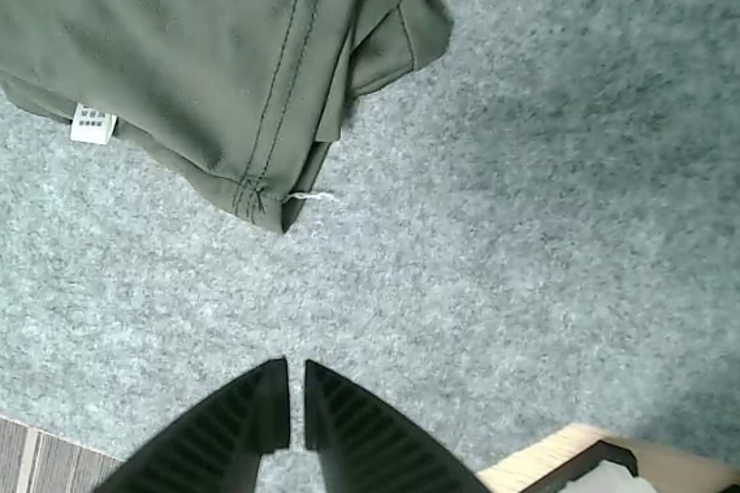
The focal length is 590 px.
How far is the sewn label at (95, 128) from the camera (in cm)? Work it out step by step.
Real size ≈ 1.5 cm
Opposite edges: (71, 120), (112, 134)
Apparent size = √((112 - 71)² + (134 - 120)²) = 43 px
Distance from the camera = focal length · real size / apparent size = 590 · 1.5 / 43 = 20.6 cm
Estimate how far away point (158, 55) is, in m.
0.185
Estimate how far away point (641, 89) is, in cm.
20.1
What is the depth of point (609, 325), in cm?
22.2
